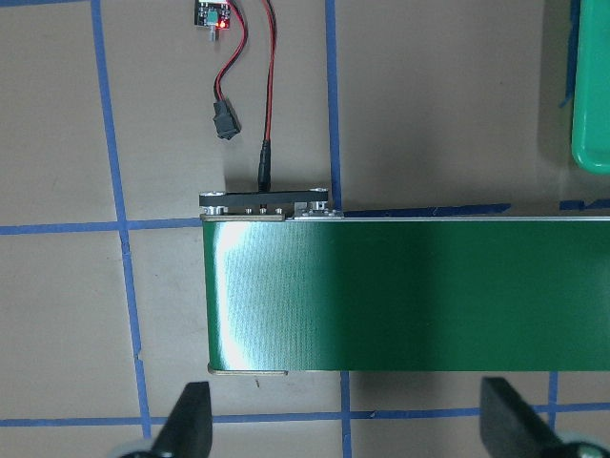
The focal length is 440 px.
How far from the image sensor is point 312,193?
1.433 ft

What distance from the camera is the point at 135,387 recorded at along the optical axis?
52.7cm

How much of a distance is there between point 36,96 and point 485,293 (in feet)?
1.650

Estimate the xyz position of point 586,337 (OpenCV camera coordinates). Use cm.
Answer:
(26.7, 10.2, 42.2)

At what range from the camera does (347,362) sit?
1.420 ft

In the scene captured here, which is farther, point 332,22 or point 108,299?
point 108,299

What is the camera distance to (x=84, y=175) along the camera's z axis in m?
0.484

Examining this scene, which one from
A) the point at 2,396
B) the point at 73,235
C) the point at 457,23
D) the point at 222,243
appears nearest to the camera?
the point at 222,243

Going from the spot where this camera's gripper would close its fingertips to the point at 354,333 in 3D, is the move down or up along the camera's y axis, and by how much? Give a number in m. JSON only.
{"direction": "down", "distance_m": 0.042}

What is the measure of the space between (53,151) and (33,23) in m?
0.132

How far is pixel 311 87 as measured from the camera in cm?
46.1

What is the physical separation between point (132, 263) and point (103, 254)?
3.4 cm

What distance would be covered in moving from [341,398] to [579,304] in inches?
10.74

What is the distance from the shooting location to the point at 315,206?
43.9 centimetres

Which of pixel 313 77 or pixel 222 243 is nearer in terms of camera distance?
pixel 222 243

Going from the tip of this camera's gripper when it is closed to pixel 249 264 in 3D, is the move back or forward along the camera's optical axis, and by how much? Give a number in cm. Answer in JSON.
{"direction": "forward", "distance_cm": 26.1}

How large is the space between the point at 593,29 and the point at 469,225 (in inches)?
9.28

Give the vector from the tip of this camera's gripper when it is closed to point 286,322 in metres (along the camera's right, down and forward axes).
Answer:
(-0.033, 0.031, 0.269)

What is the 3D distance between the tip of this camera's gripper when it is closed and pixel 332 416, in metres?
0.401

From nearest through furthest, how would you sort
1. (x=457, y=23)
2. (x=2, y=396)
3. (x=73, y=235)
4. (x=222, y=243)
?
(x=222, y=243) → (x=457, y=23) → (x=73, y=235) → (x=2, y=396)

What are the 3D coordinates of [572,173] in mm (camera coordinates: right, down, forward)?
(281, -61, 469)

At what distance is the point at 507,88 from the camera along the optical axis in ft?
1.497

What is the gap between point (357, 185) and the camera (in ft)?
1.566

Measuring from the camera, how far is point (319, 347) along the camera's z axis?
0.432 m

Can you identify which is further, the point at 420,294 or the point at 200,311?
the point at 200,311

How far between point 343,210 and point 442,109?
0.147 m

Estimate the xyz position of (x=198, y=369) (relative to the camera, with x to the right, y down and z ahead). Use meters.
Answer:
(-0.128, 0.163, 0.521)
